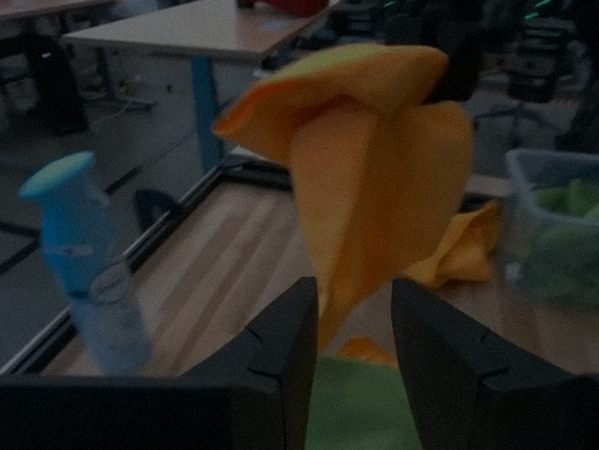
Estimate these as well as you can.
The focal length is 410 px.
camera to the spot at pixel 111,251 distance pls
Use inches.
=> That's 14.6in.
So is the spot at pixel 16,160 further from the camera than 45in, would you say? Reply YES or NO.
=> YES.
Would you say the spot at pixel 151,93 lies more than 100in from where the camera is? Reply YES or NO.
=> YES.
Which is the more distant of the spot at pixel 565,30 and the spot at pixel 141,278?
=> Looks like the spot at pixel 141,278.
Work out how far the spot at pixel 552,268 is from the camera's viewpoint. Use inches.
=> That's 19.6in.
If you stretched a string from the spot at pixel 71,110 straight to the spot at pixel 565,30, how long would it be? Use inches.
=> I get 140.4in.
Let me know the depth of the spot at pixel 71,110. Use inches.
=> 125.0in or so.
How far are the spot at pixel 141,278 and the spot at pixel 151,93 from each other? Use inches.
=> Close to 148.7in.
